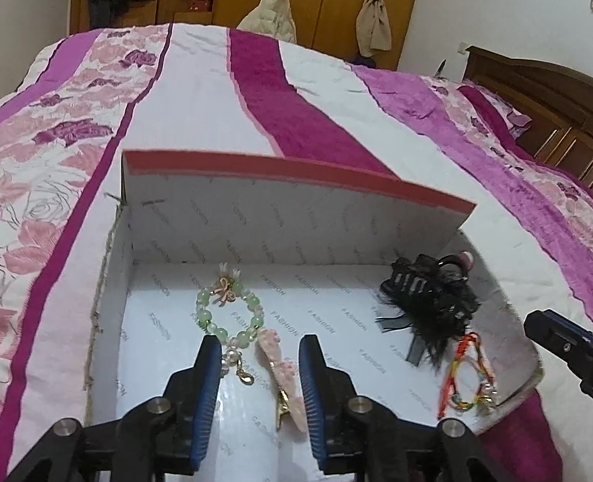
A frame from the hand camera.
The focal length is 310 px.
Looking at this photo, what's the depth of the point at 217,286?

Approximately 20.0 centimeters.

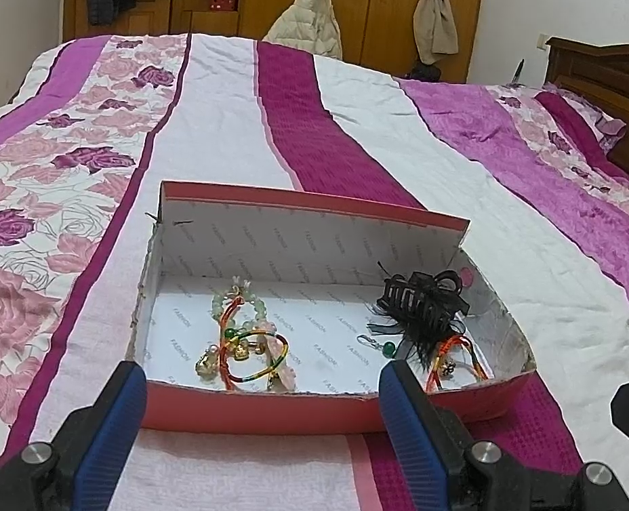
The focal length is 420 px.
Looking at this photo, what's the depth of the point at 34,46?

Approximately 206.9 centimeters.

